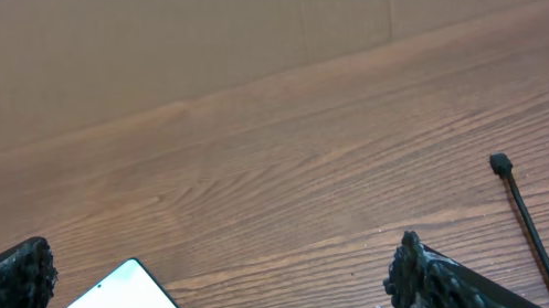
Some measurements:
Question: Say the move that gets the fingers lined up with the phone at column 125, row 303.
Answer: 81 mm to the left, 173 mm down

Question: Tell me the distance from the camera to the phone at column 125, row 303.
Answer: about 281 mm

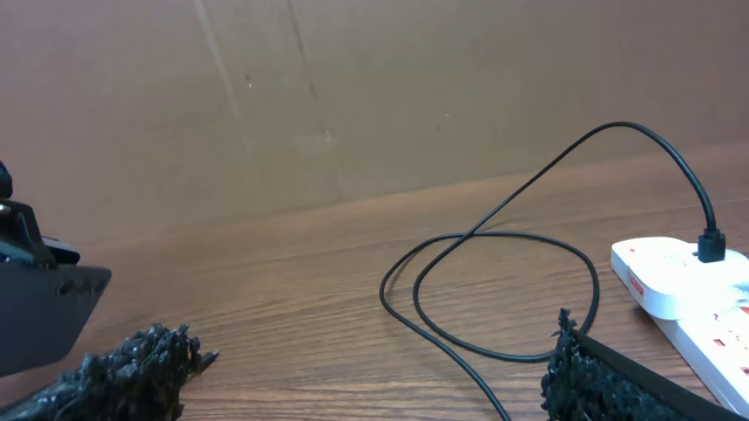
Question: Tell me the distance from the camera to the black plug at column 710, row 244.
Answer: about 255 mm

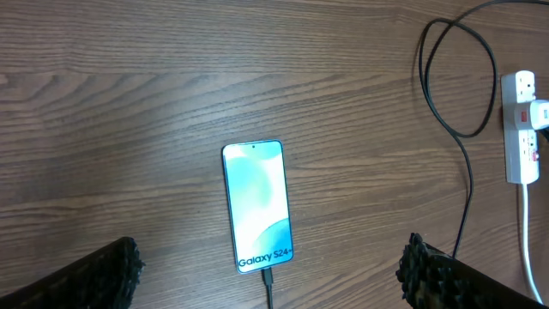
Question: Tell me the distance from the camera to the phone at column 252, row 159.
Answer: about 338 mm

